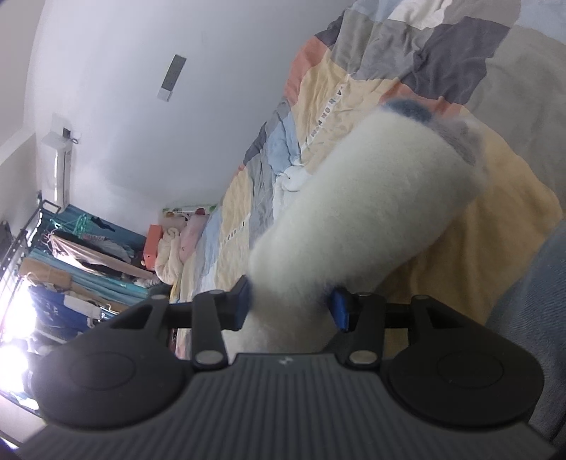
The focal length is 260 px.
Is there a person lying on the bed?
No, nobody is there.

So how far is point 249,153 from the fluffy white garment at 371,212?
87.5 cm.

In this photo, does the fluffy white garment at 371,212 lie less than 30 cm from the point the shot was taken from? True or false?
True.

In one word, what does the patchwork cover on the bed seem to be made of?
Fabric

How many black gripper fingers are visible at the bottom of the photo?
There are two black gripper fingers.

